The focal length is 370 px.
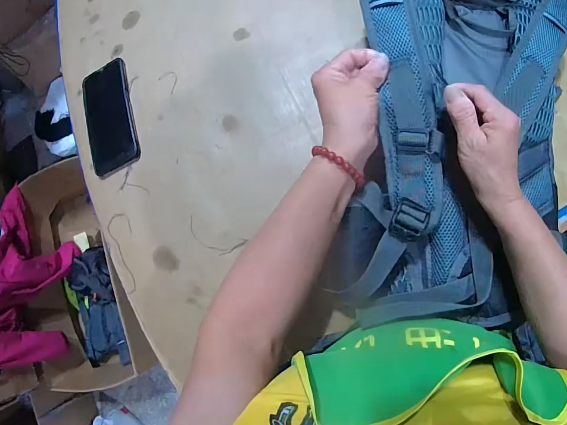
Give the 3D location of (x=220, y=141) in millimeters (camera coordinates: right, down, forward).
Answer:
(-81, -88, 457)

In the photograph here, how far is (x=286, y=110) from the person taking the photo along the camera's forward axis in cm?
45.5

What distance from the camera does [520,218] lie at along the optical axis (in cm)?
27.1

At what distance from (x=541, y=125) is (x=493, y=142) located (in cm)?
14.8

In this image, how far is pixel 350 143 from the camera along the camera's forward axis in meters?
0.309

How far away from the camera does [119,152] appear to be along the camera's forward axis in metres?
0.472

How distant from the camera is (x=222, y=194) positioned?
0.454 metres

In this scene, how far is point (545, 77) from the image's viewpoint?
320 millimetres

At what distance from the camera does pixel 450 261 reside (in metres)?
0.357

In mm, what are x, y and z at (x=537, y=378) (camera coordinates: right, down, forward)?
(186, 129, 208)

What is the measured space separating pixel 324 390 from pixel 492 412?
0.114 metres

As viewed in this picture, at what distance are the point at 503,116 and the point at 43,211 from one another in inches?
62.67

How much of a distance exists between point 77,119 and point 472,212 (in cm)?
56.0

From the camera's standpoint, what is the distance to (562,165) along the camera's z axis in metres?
0.383

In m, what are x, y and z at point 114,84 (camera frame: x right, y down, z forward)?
(-0.257, -0.184, 0.479)

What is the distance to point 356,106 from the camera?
0.997ft
